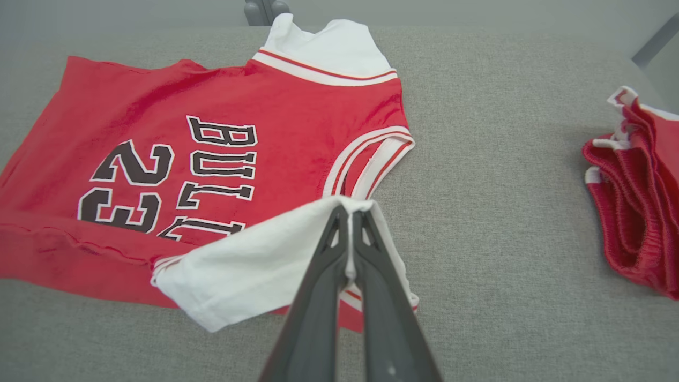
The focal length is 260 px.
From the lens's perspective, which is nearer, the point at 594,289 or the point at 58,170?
the point at 594,289

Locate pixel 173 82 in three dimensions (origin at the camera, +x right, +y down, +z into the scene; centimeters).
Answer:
(-17.1, -11.2, 26.7)

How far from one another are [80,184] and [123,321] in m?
0.13

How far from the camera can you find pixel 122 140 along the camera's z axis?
0.814 ft

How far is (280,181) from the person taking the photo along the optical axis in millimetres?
222

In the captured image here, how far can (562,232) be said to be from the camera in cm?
20.7

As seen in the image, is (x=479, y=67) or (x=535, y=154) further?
(x=479, y=67)

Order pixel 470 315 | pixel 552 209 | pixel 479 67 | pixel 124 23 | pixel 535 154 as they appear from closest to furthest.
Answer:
pixel 470 315 → pixel 552 209 → pixel 535 154 → pixel 479 67 → pixel 124 23

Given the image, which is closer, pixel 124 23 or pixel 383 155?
pixel 383 155

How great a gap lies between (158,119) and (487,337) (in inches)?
13.30

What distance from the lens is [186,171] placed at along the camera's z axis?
9.08 inches

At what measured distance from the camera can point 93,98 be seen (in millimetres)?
272

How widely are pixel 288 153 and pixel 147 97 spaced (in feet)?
0.53

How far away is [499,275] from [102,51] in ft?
1.67

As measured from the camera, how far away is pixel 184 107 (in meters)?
0.26

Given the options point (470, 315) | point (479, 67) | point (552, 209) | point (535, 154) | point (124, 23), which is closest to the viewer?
point (470, 315)

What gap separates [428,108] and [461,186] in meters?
0.09

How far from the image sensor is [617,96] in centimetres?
20.1

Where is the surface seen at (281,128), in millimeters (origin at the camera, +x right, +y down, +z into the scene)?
(-54, -58, 247)

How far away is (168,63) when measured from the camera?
0.998 feet

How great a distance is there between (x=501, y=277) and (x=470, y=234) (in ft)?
0.12

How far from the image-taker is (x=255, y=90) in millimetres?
266

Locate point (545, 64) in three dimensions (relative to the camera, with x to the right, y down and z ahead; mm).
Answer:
(236, -146, 296)
